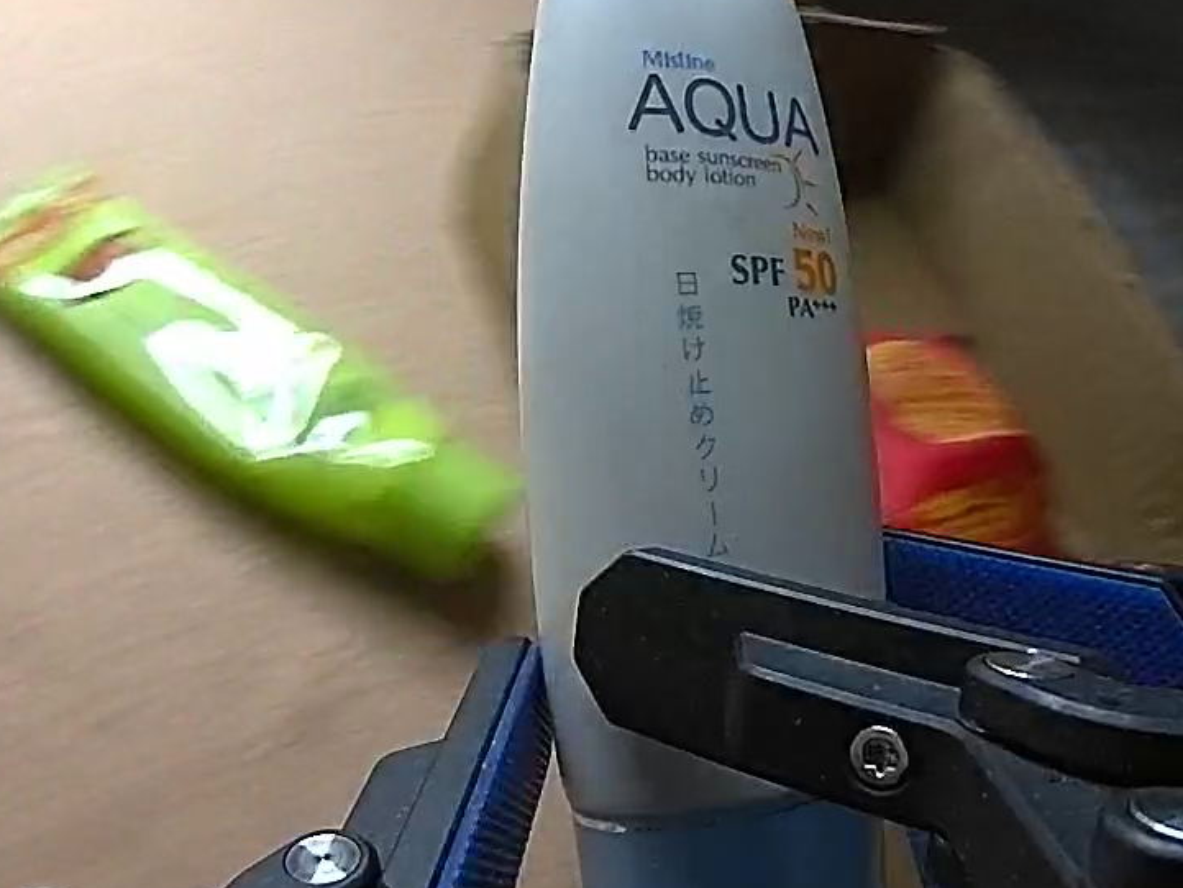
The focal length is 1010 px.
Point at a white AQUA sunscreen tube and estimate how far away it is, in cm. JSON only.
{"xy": [691, 347], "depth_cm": 11.0}
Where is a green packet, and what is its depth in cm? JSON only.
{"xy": [223, 371], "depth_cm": 20.9}
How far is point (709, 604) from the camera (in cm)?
9.2
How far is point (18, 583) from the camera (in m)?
0.176
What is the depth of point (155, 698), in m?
0.180
